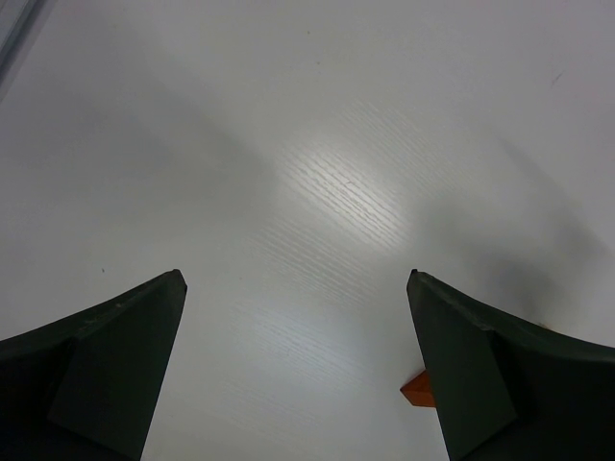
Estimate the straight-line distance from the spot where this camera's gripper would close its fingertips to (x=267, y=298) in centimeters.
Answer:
18.1

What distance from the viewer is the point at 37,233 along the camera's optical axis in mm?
270

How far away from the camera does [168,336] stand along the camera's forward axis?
13.2 centimetres

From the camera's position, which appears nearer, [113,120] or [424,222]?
[113,120]

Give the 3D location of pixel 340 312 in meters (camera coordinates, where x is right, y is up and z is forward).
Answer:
(0.027, -0.074, 0.344)

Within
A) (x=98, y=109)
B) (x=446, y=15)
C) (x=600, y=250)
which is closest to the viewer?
(x=98, y=109)

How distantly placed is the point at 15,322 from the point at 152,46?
230mm

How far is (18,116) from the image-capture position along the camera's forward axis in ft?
0.814

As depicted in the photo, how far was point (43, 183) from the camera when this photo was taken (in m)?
0.262

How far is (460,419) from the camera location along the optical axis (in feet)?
0.320

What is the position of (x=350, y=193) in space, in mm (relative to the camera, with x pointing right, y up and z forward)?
(32, 31, 313)

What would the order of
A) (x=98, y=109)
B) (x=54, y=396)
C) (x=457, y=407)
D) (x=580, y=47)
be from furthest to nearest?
(x=580, y=47) > (x=98, y=109) > (x=457, y=407) > (x=54, y=396)

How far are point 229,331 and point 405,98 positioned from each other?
24.3 cm

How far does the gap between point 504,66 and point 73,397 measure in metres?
0.358

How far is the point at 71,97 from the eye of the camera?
251 mm

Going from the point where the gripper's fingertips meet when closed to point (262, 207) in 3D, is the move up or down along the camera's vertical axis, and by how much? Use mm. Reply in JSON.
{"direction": "up", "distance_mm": 37}

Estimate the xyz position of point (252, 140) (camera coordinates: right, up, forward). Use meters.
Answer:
(-0.044, 0.068, 0.284)

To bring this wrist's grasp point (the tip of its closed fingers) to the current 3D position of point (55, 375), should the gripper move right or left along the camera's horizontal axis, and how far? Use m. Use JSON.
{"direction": "left", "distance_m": 0.044}

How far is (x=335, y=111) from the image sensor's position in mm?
291

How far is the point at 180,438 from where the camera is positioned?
1.131 feet

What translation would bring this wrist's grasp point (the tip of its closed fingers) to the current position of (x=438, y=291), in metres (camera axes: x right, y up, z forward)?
(0.045, 0.000, -0.035)

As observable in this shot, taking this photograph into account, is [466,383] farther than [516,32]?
No

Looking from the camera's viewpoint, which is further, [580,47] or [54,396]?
[580,47]

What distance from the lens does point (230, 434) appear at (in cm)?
35.6

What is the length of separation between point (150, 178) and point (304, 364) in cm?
21.2

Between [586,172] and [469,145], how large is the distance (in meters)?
0.133

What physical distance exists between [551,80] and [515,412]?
345mm
